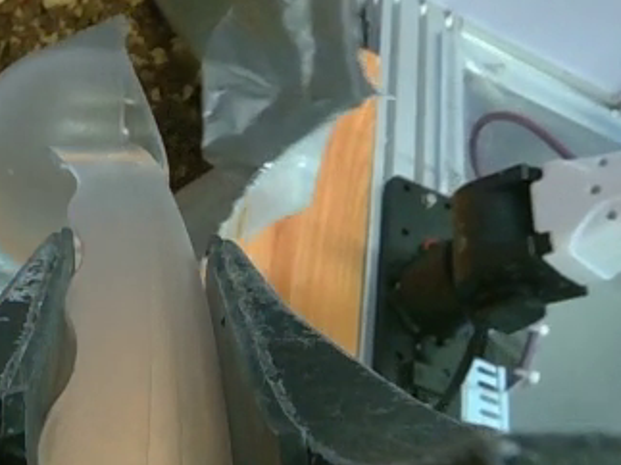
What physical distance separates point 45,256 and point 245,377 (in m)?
0.05

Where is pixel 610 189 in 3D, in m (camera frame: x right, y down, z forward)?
(0.164, -0.026, 0.504)

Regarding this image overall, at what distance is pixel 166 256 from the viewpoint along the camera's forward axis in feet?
0.44

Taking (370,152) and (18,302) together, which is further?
(370,152)

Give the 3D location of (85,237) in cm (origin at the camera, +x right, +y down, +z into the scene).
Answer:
(-3.8, 0.1, 13.6)

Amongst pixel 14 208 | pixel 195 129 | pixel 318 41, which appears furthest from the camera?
pixel 195 129

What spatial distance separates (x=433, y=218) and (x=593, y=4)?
277mm

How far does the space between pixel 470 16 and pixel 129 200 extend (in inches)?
28.91

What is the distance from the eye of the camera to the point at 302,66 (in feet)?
1.09

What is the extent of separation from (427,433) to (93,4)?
15.06 inches

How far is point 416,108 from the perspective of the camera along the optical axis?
748 millimetres

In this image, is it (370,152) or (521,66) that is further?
(521,66)

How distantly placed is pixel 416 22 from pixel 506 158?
150 millimetres

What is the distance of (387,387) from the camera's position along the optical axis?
0.09 metres

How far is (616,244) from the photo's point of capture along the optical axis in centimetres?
50.9

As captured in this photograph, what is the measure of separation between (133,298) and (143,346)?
0.034 feet

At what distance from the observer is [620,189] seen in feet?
1.64

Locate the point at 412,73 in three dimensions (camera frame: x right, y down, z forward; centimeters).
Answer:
(8.8, -14.3, 76.3)

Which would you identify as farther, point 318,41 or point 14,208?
point 318,41

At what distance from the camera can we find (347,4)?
30.6 centimetres

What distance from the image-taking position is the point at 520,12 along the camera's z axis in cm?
81.9

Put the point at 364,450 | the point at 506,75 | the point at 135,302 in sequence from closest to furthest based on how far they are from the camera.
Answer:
the point at 364,450
the point at 135,302
the point at 506,75

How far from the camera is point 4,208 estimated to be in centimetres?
17.4
